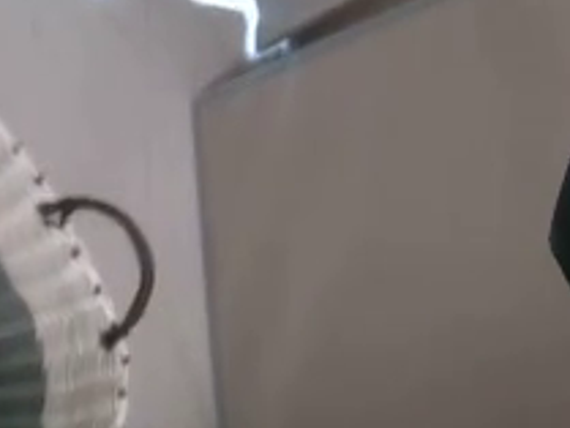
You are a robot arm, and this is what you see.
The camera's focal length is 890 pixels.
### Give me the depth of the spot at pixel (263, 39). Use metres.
The spot at pixel (263, 39) sits about 1.74 meters away.

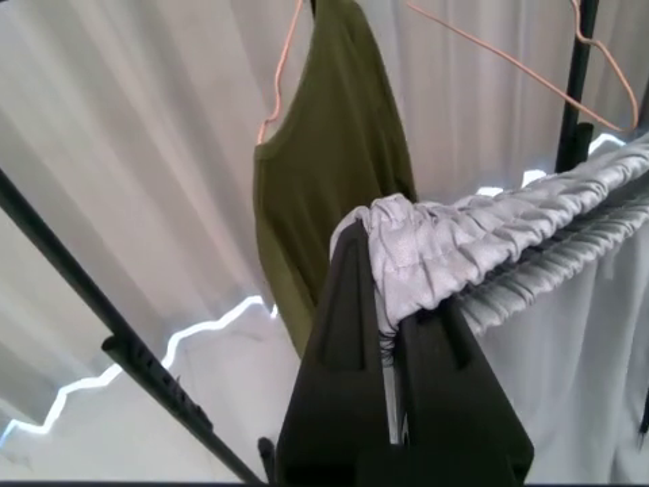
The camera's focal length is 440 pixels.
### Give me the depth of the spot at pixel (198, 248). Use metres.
The spot at pixel (198, 248) sits about 1.34 meters away.

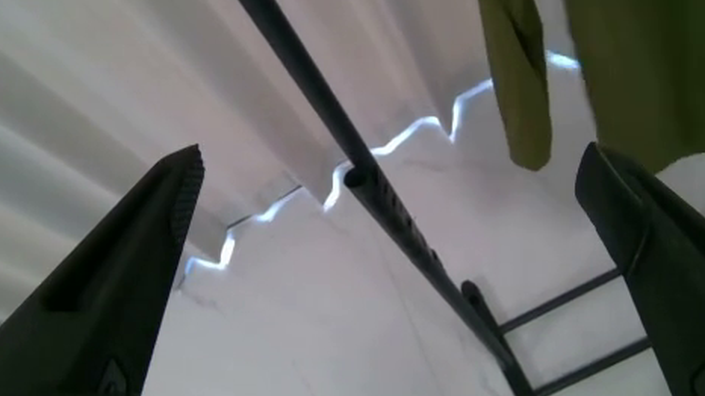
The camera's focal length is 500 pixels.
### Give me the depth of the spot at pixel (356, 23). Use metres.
The spot at pixel (356, 23) sits about 1.13 meters away.

